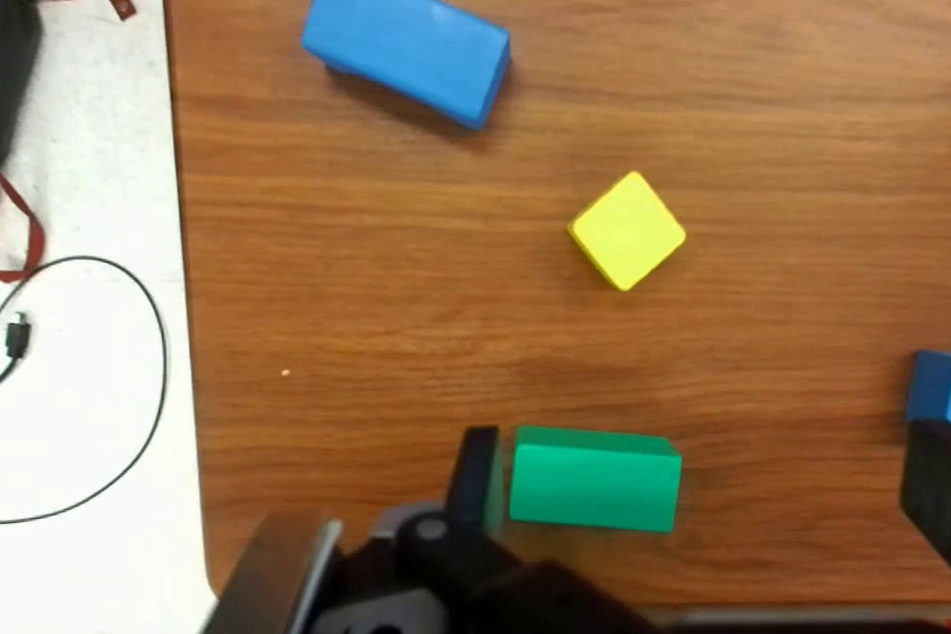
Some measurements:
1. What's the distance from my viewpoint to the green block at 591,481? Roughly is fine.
0.25 m
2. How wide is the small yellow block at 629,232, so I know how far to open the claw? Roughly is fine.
0.03 m
